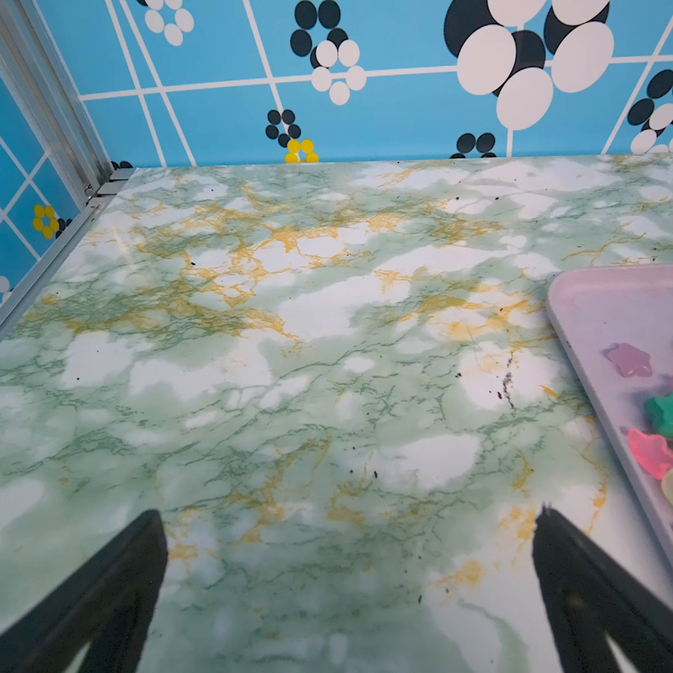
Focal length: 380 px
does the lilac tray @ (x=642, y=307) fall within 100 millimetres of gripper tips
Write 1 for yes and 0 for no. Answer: 0
